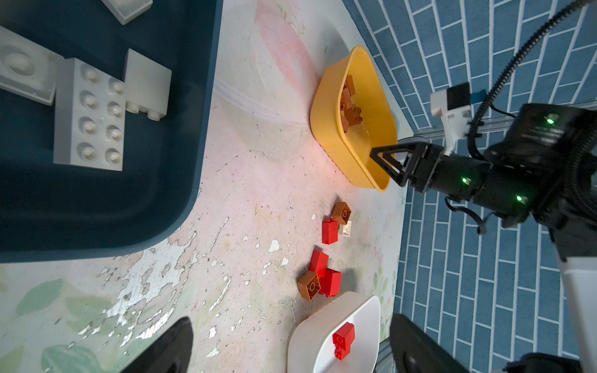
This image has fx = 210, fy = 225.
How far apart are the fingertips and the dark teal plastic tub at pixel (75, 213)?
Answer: 18.1 cm
